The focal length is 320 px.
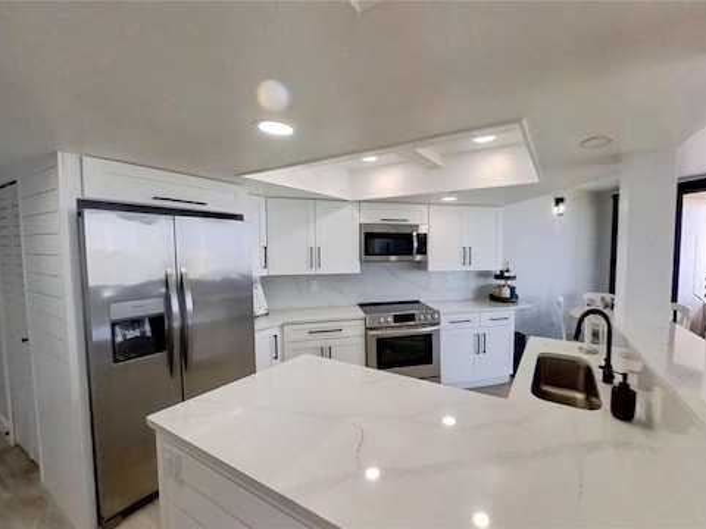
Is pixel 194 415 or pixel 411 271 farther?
pixel 411 271

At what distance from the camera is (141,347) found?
2.10 m

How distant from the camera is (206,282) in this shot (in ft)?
7.72

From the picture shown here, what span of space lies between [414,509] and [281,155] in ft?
5.67

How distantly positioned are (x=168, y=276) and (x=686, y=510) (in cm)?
245

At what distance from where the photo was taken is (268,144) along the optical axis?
5.56 feet

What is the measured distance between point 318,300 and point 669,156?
126 inches

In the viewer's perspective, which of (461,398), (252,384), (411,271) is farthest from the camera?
(411,271)

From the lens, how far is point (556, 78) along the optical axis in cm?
92

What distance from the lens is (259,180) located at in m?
2.51

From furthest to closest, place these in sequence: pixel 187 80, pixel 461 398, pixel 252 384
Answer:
pixel 252 384, pixel 461 398, pixel 187 80

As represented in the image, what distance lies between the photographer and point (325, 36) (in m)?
0.79

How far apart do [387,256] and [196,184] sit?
6.06 feet

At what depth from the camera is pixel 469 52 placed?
0.81 m

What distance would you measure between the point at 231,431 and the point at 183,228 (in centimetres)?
146

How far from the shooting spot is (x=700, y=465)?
2.21 feet

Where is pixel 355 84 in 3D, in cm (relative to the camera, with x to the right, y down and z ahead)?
(2, -58, 103)

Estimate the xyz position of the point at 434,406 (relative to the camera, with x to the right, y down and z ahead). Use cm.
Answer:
(33, 56, 122)

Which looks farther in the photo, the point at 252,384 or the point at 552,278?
the point at 552,278

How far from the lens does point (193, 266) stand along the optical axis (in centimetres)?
228

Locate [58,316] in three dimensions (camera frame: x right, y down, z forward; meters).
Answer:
(-1.59, 0.29, 2.03)

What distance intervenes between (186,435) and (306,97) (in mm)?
1231
